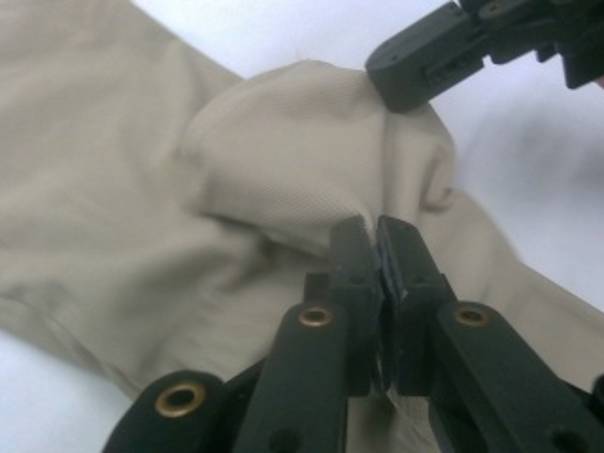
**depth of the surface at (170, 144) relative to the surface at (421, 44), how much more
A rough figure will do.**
7 cm

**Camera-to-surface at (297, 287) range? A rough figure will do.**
16 cm

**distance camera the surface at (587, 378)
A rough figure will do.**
15 cm

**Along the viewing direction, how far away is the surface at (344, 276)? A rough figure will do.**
8 cm

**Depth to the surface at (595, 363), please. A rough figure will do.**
16 cm

